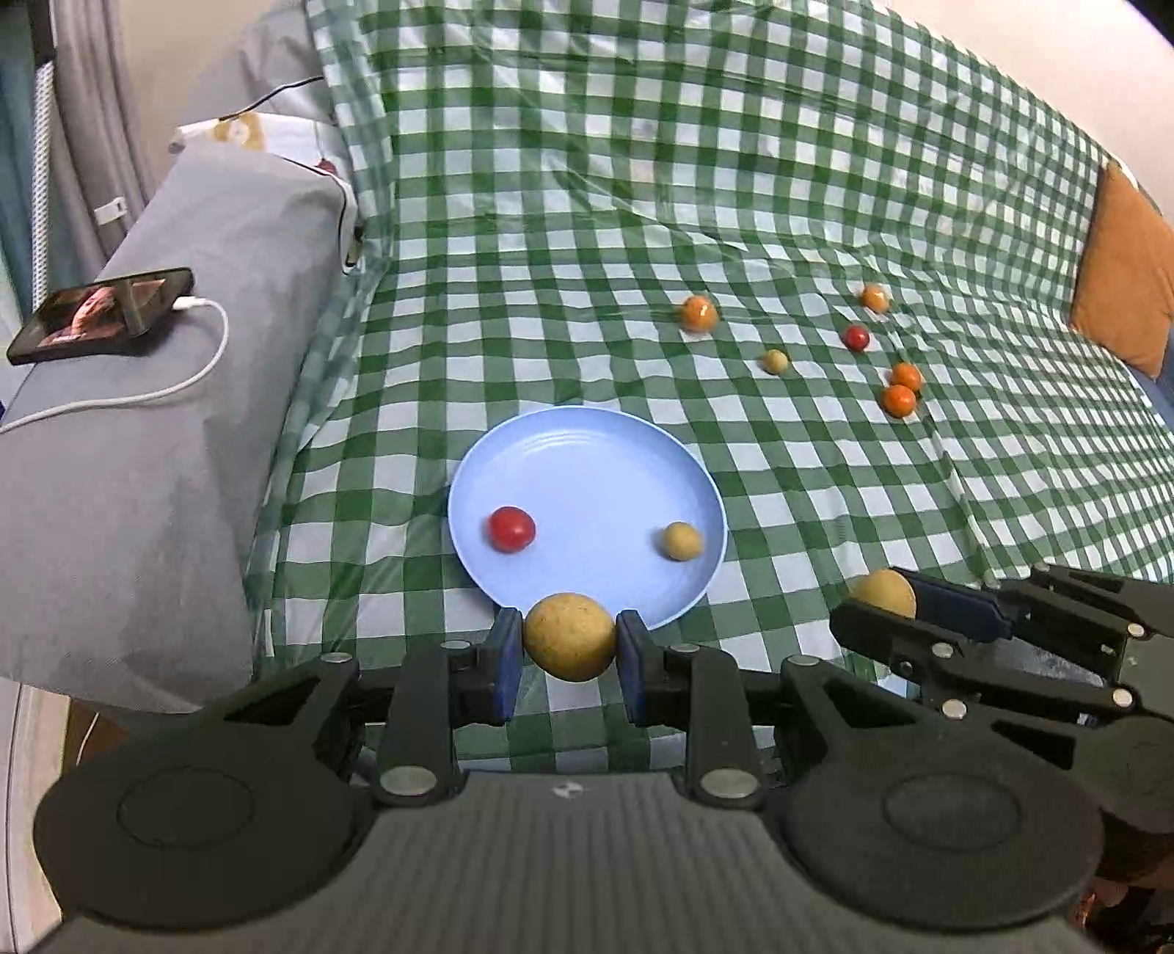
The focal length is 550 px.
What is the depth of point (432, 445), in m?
0.411
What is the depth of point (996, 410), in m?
0.534
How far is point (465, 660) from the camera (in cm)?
10.0
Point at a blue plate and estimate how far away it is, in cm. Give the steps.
Position in the image: (601, 478)
Endpoints: (450, 496), (725, 531)
Span in the image = sqrt((725 - 450)^2 + (531 - 496)^2) = 277 px
Real span ≈ 19.5 cm
Depth = focal length * real span / span in the image = 550 * 19.5 / 277 = 38.7 cm
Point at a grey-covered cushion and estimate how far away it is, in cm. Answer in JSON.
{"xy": [128, 514], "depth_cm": 20.8}
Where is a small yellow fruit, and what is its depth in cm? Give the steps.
Position in the image: (569, 634)
Endpoints: (569, 593), (569, 681)
Span in the image = 681 - 593 = 88 px
Real span ≈ 2.2 cm
Depth = focal length * real span / span in the image = 550 * 2.2 / 88 = 13.8 cm
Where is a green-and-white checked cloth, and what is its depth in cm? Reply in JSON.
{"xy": [564, 166], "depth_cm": 59.1}
